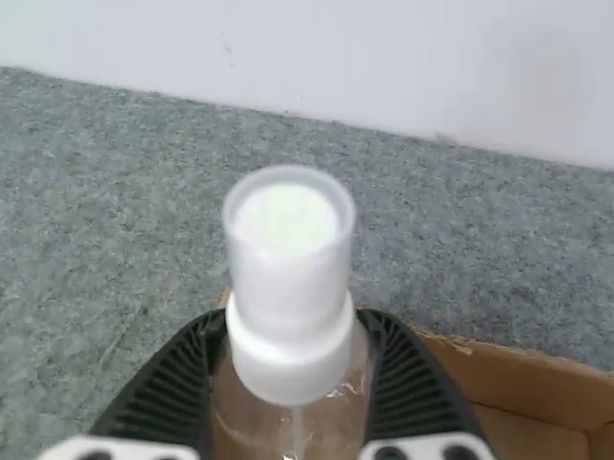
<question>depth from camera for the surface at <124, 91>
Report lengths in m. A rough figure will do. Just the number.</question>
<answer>0.31</answer>
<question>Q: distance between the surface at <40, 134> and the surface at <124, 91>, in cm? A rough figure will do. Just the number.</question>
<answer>6</answer>
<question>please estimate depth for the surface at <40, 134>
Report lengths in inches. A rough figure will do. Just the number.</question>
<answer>11</answer>
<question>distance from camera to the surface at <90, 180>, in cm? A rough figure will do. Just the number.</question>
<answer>26</answer>
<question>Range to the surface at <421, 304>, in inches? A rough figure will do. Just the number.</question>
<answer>9</answer>
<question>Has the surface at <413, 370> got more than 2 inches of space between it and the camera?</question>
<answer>yes</answer>
